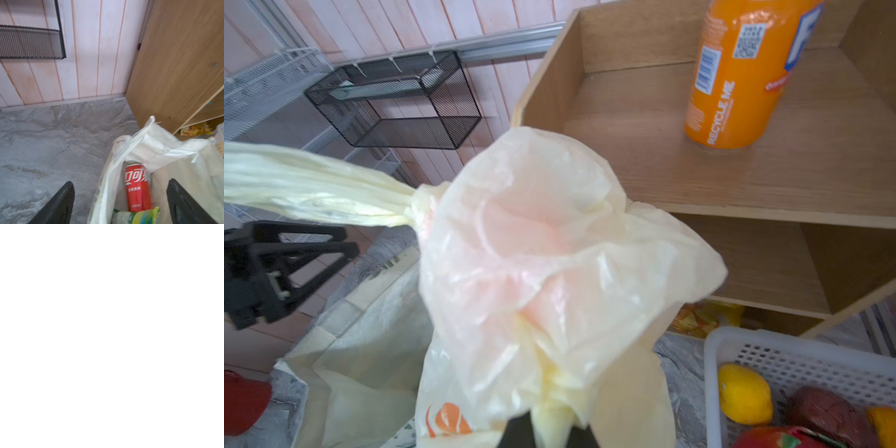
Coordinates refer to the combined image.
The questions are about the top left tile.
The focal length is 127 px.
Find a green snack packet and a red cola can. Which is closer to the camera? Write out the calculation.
Green snack packet: pixel (139, 216), depth: about 27.5 cm
Red cola can: pixel (137, 191), depth: about 33.6 cm
Compare the depths: 27.5 < 33.6
Answer: green snack packet
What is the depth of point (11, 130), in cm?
40.9
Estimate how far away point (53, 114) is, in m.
0.467
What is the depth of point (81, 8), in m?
0.335
